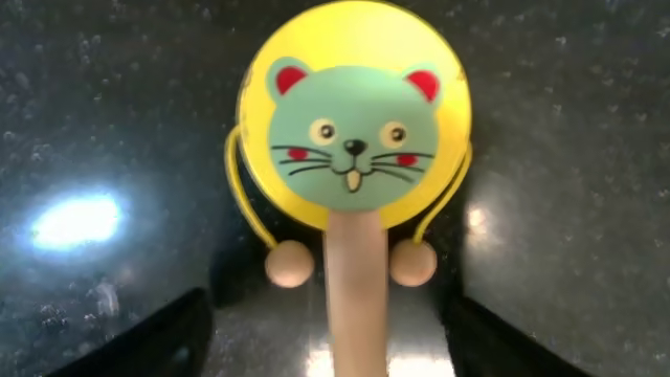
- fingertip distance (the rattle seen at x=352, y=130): 5.3 cm
